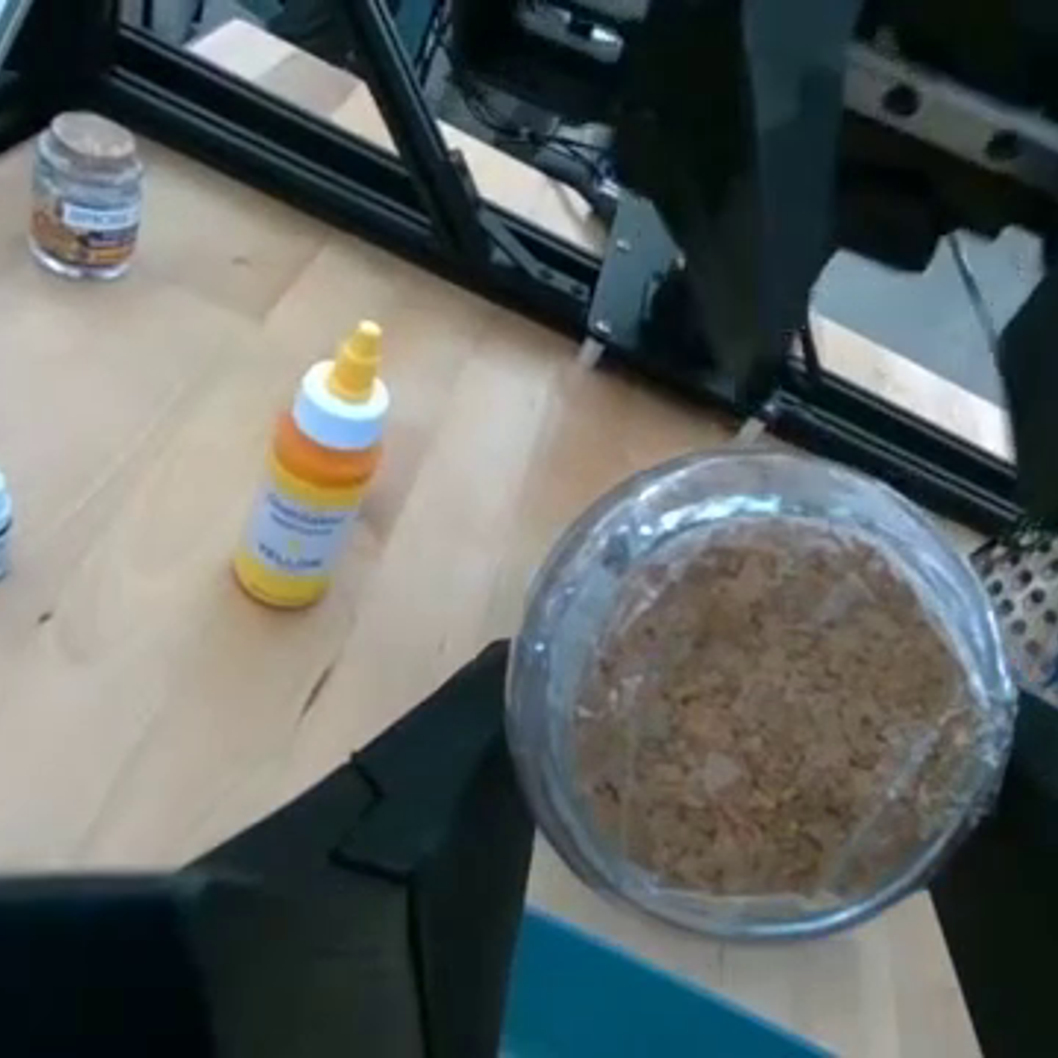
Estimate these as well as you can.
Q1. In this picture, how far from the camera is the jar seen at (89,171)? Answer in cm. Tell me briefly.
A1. About 38.7 cm from the camera.

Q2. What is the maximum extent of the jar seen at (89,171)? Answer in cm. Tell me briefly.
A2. I'd put the jar seen at (89,171) at 6.6 cm.

